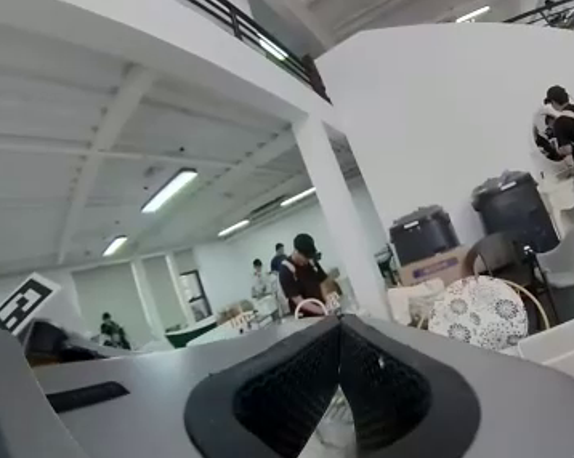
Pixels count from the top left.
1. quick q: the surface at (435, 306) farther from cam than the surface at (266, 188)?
No.
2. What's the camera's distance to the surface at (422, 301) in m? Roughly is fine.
Approx. 1.1 m.
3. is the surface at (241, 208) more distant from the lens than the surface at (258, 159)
Yes.
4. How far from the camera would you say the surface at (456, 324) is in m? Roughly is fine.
Approx. 0.8 m.
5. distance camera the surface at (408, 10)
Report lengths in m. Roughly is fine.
Approx. 4.1 m.
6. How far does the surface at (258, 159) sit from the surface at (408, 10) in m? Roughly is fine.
Approx. 5.6 m.
